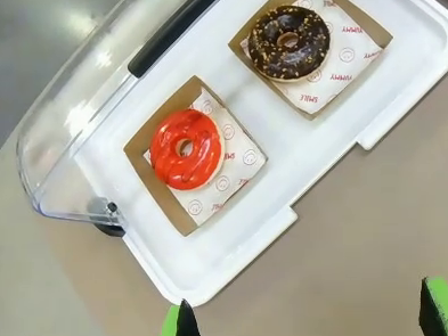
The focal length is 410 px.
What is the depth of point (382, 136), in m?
0.416
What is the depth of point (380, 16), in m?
0.435
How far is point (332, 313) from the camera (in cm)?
43.1
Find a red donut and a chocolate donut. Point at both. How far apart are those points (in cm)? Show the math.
Red donut: at (186, 147), depth ≈ 46.5 cm
Chocolate donut: at (290, 37), depth ≈ 44.9 cm
Gap in the image plane ≈ 17.2 cm
Depth gap = 46.5 − 44.9 = 1.6 cm
Distance = √(gap in the image plane² + depth gap²) = √(17.2² + 1.6²) = 17.3 cm
